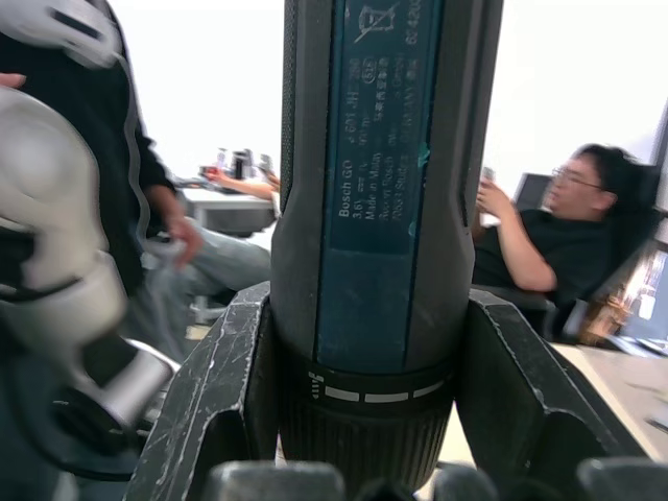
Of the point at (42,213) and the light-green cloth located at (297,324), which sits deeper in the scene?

light-green cloth not found

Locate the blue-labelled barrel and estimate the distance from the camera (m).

(382,198), 0.062 metres

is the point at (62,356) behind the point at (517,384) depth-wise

yes

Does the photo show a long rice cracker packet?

no

